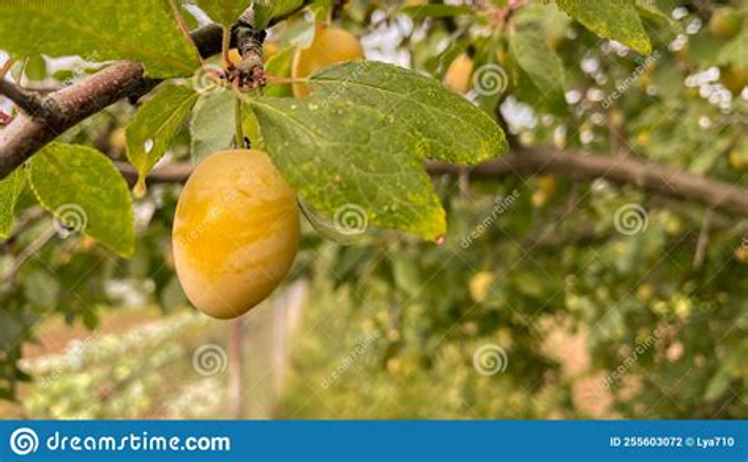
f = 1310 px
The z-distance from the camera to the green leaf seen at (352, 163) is 30.4cm.
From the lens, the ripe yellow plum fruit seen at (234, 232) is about 33.0cm away.
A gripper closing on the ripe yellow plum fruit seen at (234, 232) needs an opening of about 3.2cm.
